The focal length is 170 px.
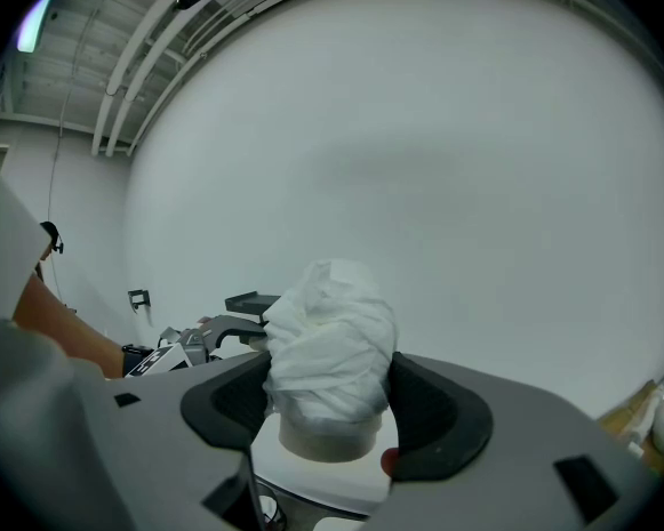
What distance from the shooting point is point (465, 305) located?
0.769 feet

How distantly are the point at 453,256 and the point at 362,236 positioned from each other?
0.492 ft

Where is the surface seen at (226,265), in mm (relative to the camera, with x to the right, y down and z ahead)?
(-265, 0, 396)

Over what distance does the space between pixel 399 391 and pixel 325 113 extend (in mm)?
458

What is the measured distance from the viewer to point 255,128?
0.367 metres

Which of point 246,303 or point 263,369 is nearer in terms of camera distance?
point 263,369

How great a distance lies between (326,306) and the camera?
94mm

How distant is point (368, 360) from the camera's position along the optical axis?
0.088m

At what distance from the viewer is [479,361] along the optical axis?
224mm

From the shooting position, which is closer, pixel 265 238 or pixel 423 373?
pixel 423 373

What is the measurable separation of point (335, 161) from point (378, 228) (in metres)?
0.154

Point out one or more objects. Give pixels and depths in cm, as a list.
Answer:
- roll [333,351]: 8.5 cm

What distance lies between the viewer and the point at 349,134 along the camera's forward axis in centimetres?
28.6

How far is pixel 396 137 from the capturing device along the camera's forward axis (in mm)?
258

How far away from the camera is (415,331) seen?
26.2 cm

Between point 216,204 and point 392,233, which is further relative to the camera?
point 216,204

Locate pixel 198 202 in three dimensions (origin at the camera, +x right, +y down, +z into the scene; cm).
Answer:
(-41.9, -19.8, 44.6)

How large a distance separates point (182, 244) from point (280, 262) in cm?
43.0
